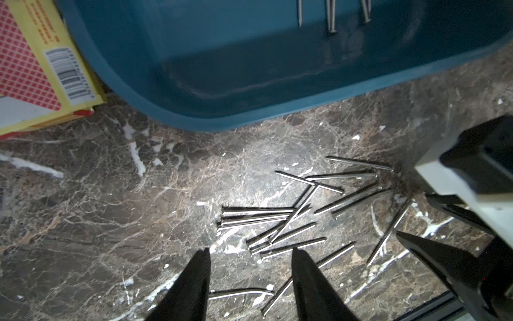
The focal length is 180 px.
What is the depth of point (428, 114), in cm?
18.3
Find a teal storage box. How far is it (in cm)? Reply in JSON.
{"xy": [249, 56], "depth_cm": 13.6}
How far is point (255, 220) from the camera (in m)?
0.169
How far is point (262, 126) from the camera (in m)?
0.154
